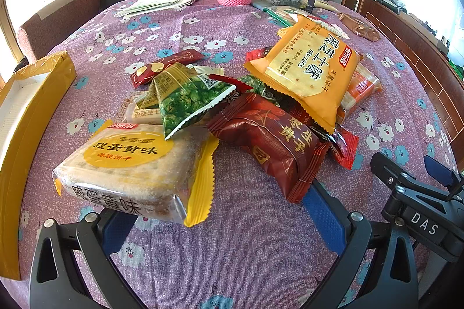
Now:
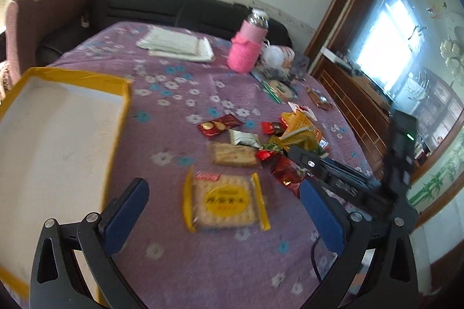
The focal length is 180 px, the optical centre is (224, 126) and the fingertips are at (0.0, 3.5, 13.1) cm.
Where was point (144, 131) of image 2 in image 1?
[74, 98]
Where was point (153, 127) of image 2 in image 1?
[84, 92]
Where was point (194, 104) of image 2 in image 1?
[143, 51]
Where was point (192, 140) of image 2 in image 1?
[116, 96]
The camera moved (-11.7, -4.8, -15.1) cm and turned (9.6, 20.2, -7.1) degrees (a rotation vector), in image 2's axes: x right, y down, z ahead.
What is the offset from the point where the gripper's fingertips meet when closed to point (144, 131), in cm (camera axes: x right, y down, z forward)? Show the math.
Same point in image 1: (74, 98)
Lens distortion: too large to triangulate
Depth ≈ 25.3 cm
Right of the camera ≈ -12.1 cm
Down from the camera ≈ 0.7 cm
Offset = (right, down, depth) − fingertips = (-12.1, 0.7, 25.3) − (0.0, 3.5, 13.1) = (-12.1, -2.8, 12.2) cm
Would closing now pinch that exact spot? no
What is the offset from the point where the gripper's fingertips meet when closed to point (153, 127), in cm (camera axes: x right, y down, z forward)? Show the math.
Same point in image 1: (84, 92)
Lens distortion: too large to triangulate
Depth ≈ 26.4 cm
Right of the camera ≈ -11.0 cm
Down from the camera ≈ 0.2 cm
Offset = (right, down, depth) − fingertips = (-11.0, 0.2, 26.4) − (0.0, 3.5, 13.1) = (-11.0, -3.3, 13.3) cm
Would closing now pinch that exact spot? no
